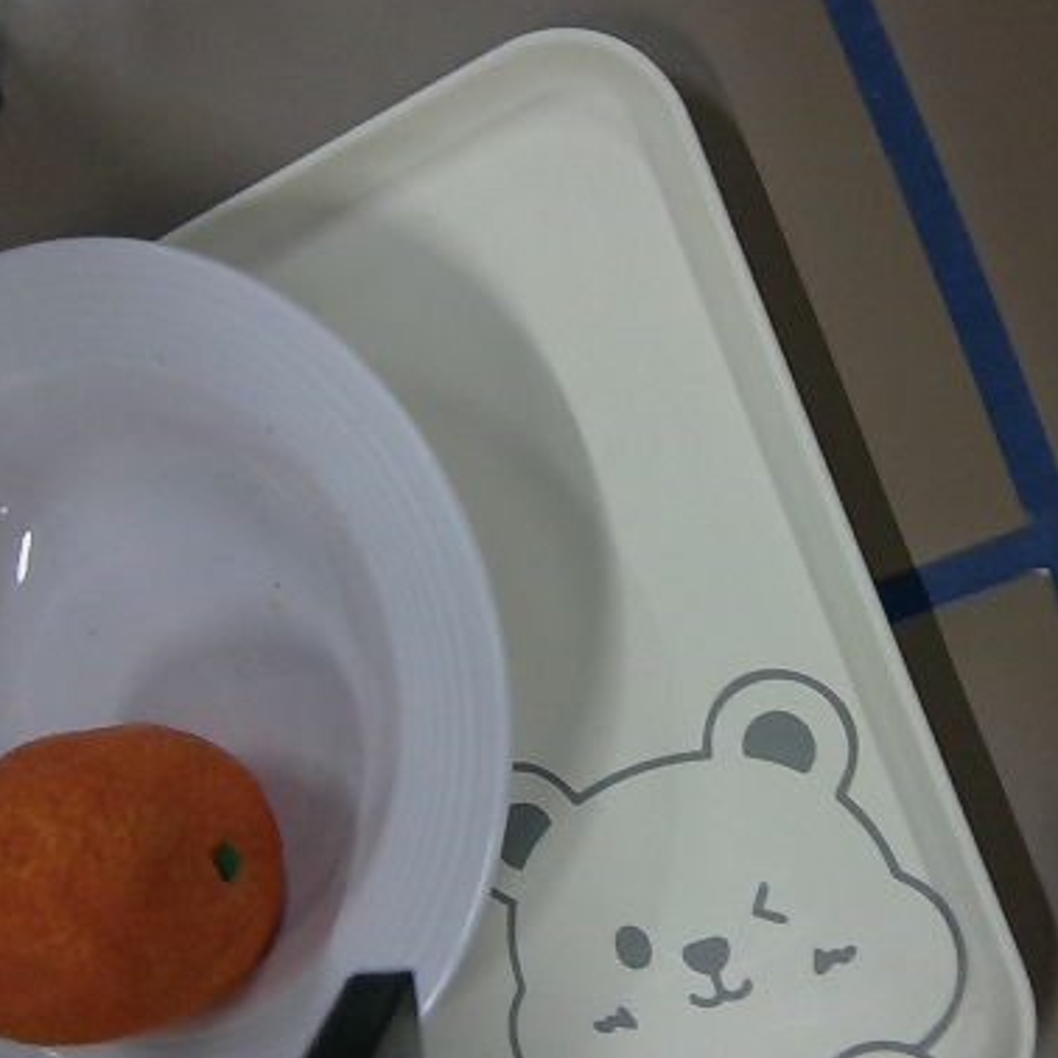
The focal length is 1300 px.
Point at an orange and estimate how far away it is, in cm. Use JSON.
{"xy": [99, 880], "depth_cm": 27.9}
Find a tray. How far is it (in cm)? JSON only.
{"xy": [740, 978], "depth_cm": 30.1}
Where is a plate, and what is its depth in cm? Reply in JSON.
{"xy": [118, 494], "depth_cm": 33.8}
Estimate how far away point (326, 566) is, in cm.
32.4
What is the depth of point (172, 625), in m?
0.344
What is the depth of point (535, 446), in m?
0.310
